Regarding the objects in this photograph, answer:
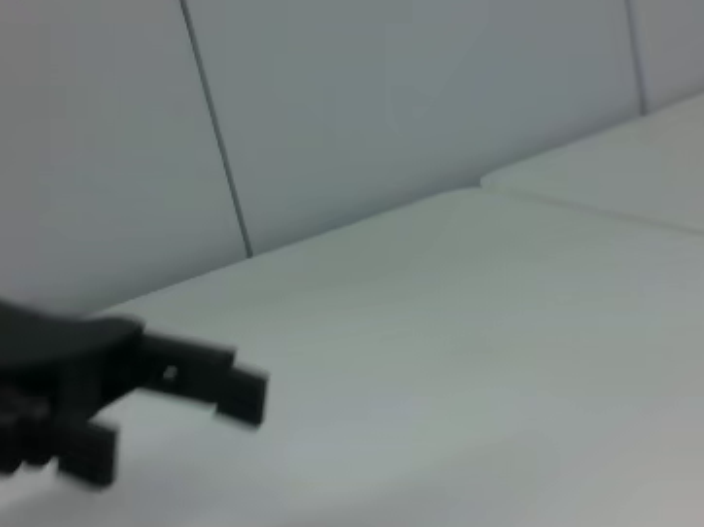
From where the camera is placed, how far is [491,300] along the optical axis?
2.305ft

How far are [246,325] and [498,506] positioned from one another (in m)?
0.314

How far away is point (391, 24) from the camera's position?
90.3 centimetres

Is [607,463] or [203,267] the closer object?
[607,463]

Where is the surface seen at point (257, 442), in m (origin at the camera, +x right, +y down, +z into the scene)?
(-0.047, 0.089, 0.588)

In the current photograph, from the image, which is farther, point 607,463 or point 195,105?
point 195,105

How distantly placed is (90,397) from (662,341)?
0.307m

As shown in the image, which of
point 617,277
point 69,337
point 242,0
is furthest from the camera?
point 242,0

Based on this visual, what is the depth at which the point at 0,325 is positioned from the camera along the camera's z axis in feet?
1.368

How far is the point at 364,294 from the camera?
0.766 metres

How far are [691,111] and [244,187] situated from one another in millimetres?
392

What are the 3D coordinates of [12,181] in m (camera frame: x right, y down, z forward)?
(-0.240, -0.058, 0.823)

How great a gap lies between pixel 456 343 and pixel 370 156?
1.010 feet

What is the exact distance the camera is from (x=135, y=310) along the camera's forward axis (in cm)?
84.9

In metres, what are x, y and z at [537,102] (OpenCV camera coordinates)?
(0.152, -0.133, 0.973)

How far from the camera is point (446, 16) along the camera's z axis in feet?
3.015

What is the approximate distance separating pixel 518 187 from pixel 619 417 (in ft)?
1.346

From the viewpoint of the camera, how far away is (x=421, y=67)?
0.923m

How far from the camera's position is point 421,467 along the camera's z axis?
1.719 ft

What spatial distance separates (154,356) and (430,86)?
0.540 meters

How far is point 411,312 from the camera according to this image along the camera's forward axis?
2.344 ft

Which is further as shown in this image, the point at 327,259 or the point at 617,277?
the point at 327,259

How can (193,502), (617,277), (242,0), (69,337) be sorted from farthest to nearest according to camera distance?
(242,0), (617,277), (193,502), (69,337)
